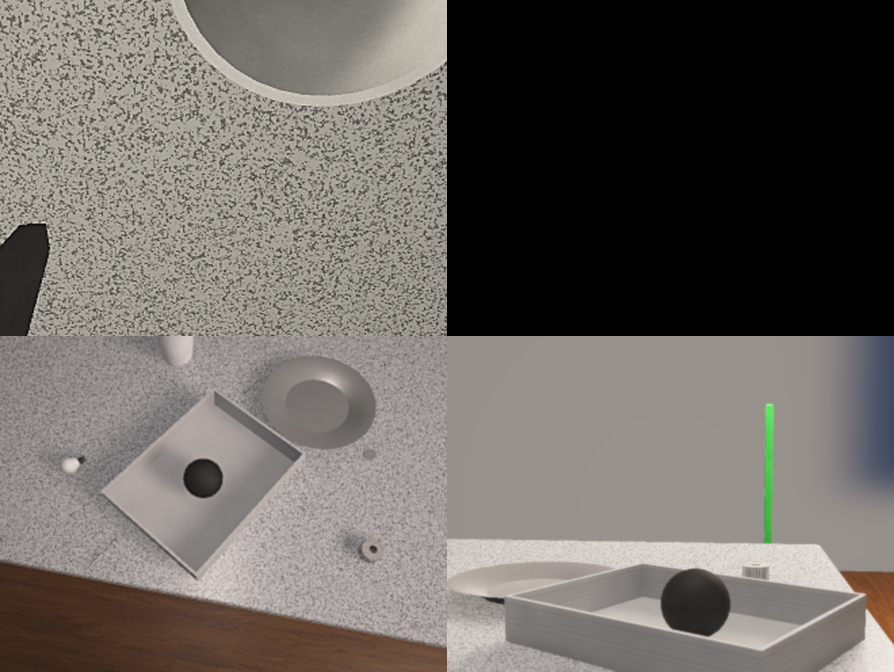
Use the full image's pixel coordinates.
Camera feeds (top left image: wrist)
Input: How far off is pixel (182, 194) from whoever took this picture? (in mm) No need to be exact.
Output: 301 mm
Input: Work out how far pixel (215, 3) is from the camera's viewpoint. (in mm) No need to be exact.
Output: 166 mm
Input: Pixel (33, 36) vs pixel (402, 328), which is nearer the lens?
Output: pixel (33, 36)
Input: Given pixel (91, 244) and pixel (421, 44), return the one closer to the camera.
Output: pixel (421, 44)
